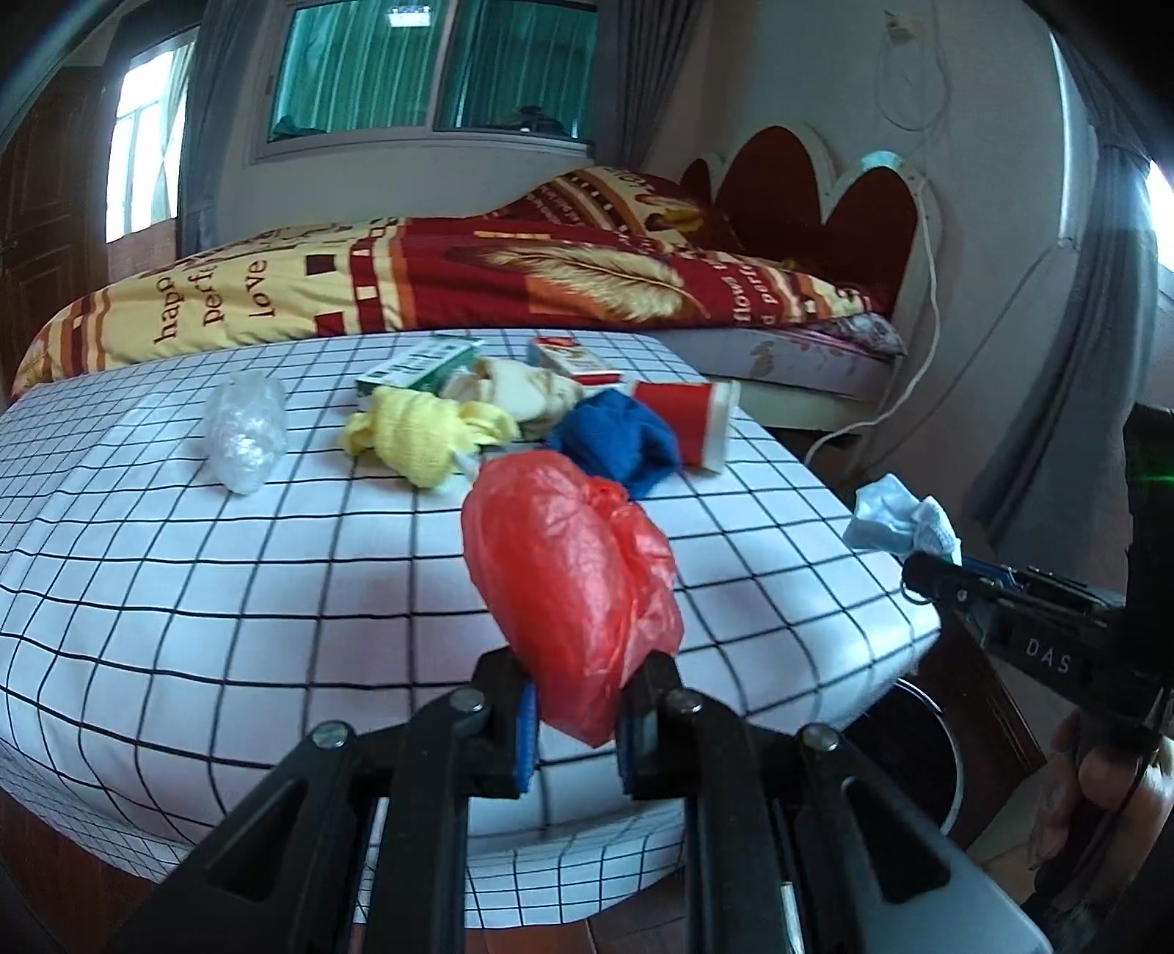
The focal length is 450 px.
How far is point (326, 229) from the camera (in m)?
1.11
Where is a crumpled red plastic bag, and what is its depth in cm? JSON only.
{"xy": [573, 580], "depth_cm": 9.1}
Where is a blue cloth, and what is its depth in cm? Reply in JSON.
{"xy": [624, 441], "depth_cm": 26.6}
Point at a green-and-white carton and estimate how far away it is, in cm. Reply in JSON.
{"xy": [419, 368], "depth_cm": 33.6}
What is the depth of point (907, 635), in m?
0.21
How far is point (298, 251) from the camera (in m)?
0.49
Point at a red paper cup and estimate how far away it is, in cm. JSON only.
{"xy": [690, 423], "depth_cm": 29.1}
